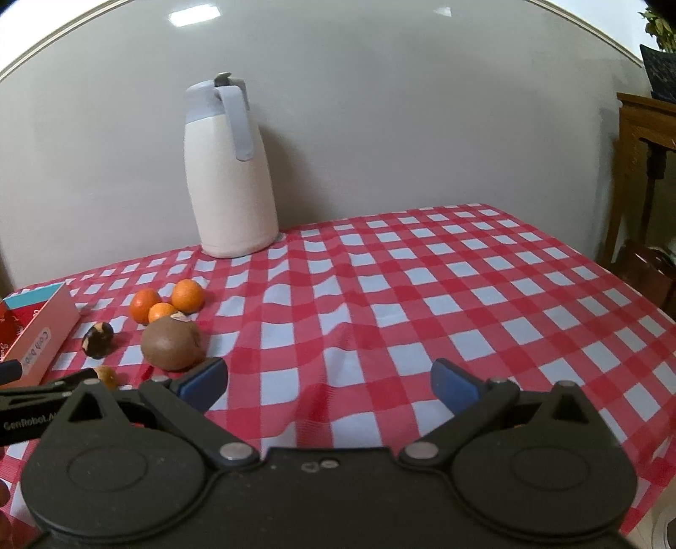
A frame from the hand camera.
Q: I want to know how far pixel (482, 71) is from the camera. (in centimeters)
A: It's roughly 48.5 centimeters from the lens.
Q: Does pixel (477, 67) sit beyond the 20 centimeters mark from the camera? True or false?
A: true
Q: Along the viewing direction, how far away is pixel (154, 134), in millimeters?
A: Approximately 460 millimeters.
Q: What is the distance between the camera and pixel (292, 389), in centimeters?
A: Close to 22.6 centimeters.
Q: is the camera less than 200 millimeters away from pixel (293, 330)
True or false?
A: false
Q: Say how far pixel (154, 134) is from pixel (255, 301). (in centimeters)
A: Around 39.7 centimeters.
